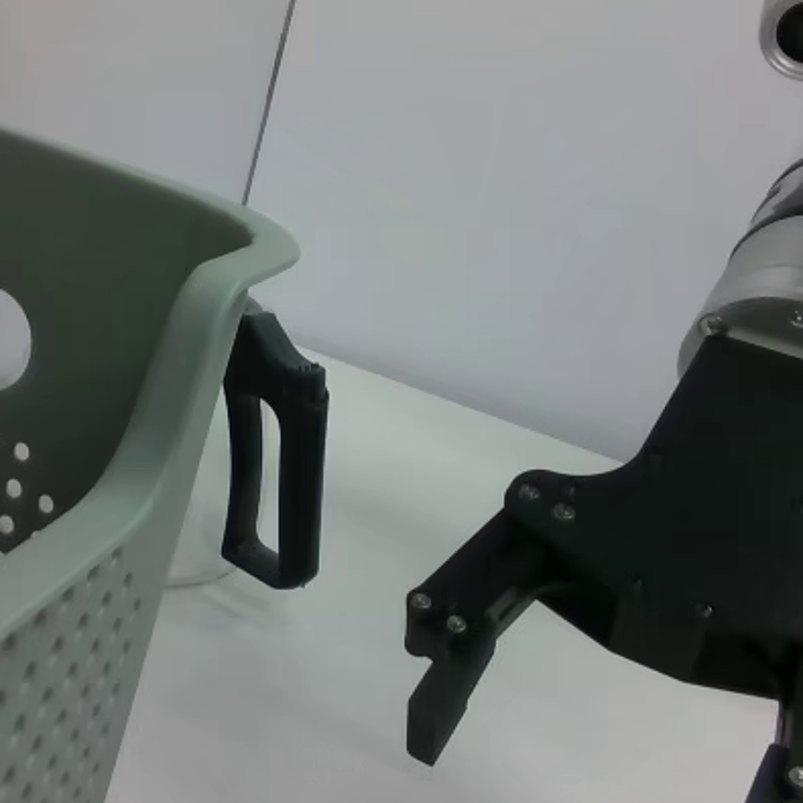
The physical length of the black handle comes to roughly 10.7 centimeters.
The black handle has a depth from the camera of 46.9 centimeters.
